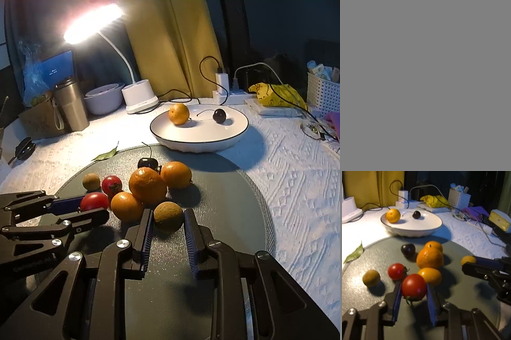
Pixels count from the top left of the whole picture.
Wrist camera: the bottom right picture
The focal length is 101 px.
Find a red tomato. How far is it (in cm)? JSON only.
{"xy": [414, 287], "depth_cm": 10.5}
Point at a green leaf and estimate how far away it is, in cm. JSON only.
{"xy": [354, 254], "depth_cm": 18.7}
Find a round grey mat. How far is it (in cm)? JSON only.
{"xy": [463, 298], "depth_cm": 14.4}
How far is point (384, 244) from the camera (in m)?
0.221
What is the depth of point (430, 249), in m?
0.155
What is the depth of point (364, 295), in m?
0.133
